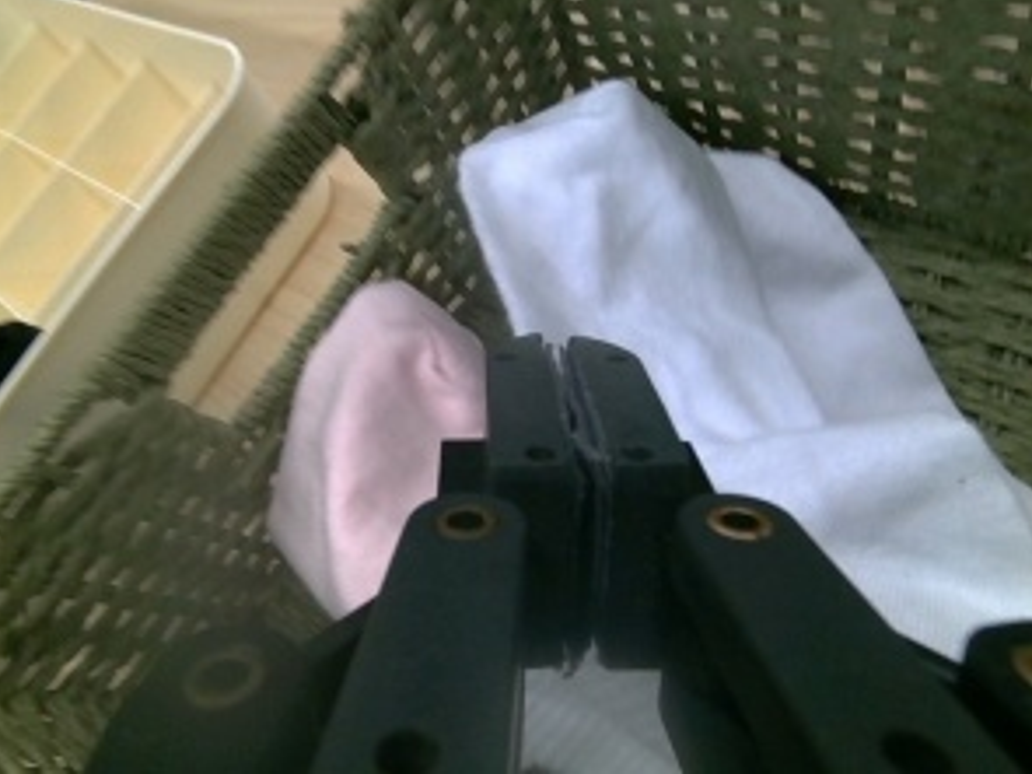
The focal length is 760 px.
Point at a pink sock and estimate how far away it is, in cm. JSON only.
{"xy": [372, 422], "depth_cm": 19.8}
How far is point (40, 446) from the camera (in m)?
0.17
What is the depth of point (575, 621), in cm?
8.4
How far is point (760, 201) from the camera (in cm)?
23.2
